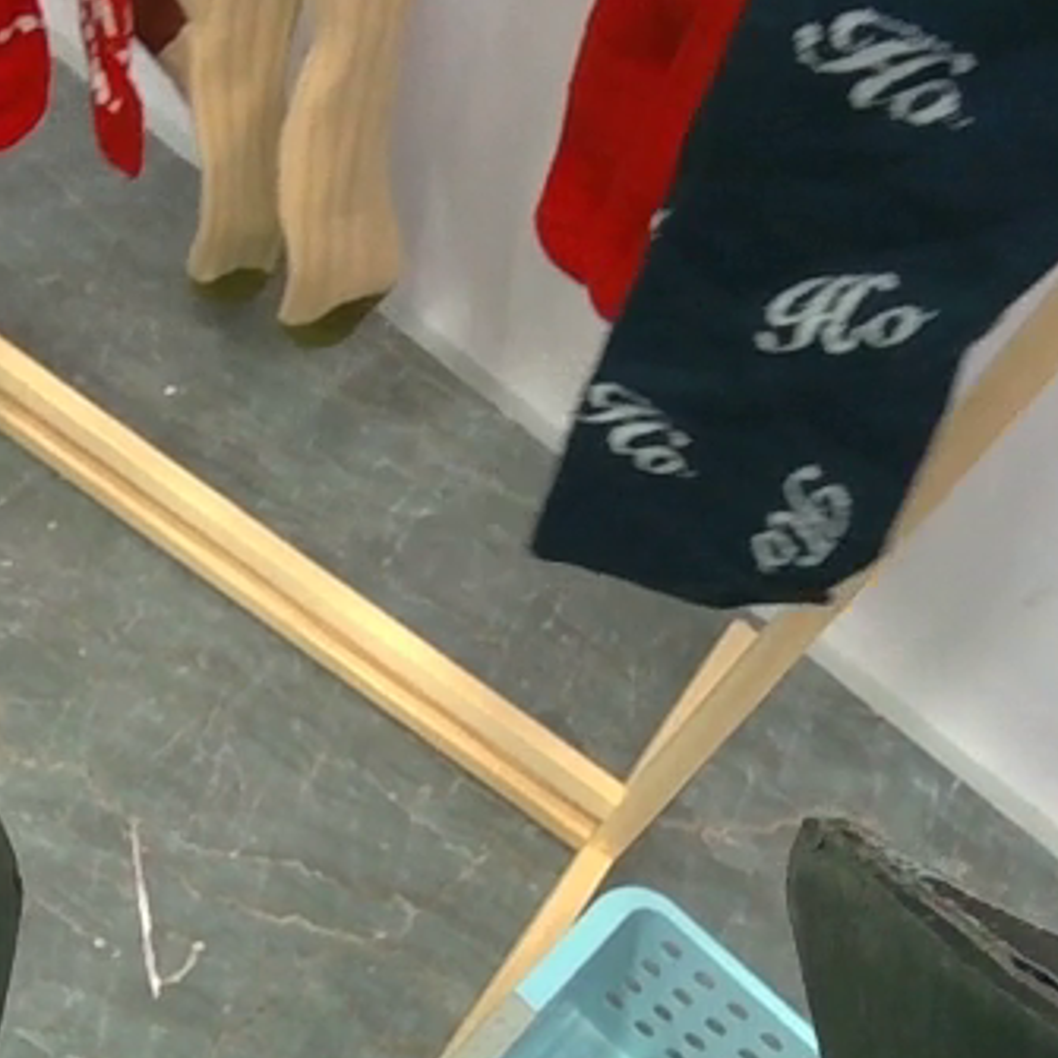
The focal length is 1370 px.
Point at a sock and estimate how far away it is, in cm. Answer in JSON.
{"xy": [336, 175], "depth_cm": 53.1}
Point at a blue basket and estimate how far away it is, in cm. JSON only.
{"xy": [642, 996], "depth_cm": 48.7}
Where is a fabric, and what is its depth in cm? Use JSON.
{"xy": [967, 80], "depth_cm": 23.5}
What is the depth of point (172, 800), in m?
0.519
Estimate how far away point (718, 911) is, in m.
0.562
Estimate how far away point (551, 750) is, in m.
0.525
